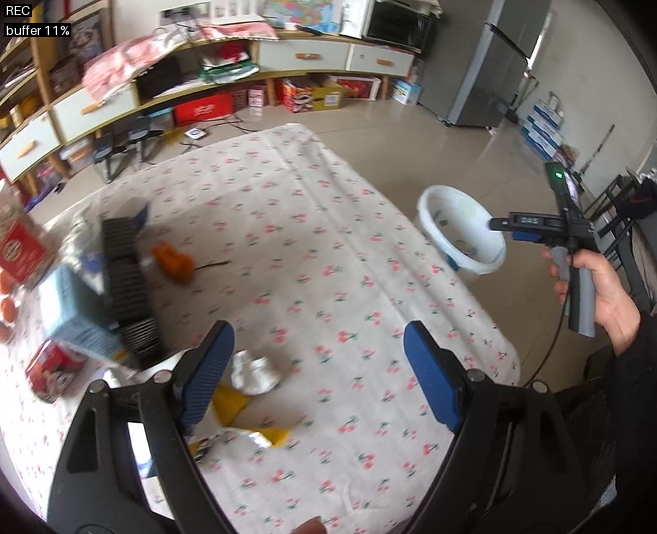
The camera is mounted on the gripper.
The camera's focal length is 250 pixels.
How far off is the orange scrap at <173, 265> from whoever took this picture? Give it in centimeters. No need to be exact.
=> 24
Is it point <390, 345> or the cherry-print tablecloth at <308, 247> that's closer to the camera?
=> point <390, 345>
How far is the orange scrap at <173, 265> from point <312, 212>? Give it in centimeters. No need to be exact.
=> 18
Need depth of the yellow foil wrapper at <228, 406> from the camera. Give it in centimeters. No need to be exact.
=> 18
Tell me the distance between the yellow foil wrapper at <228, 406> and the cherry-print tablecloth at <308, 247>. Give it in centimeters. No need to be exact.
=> 19
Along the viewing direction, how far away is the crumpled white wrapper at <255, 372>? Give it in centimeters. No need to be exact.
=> 20
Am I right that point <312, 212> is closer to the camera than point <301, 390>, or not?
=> no
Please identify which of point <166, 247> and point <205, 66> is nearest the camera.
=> point <166, 247>
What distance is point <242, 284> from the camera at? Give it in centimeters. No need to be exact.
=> 26
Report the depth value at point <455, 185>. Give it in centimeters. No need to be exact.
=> 97
